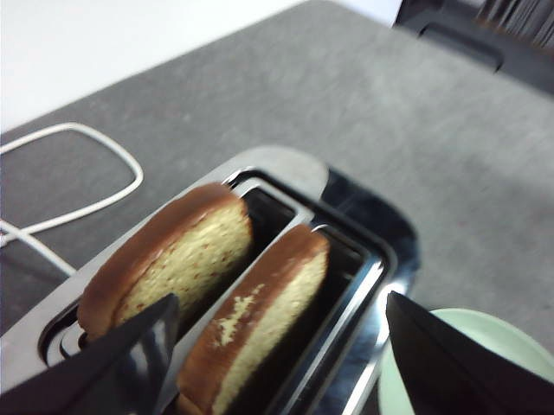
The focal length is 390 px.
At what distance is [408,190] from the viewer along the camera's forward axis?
0.567 metres

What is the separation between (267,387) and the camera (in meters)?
0.193

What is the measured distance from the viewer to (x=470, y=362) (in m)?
0.079

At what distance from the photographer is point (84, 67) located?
575 millimetres

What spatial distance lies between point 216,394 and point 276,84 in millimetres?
610

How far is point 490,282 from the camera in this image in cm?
48.1

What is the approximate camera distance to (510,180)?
615 millimetres

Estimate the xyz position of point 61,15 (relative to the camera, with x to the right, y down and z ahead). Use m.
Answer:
(-0.287, -0.248, 0.508)

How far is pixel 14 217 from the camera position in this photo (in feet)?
1.447

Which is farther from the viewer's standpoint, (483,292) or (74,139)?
(74,139)

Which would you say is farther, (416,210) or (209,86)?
(209,86)

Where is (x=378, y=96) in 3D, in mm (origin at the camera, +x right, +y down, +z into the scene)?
(174, -204, 719)

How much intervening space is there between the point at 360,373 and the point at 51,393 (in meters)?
0.160

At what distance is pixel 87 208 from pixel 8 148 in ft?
0.494

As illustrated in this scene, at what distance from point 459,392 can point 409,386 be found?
0.027 metres

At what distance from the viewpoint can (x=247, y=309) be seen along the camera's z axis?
16.8 cm

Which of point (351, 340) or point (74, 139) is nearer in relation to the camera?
point (351, 340)

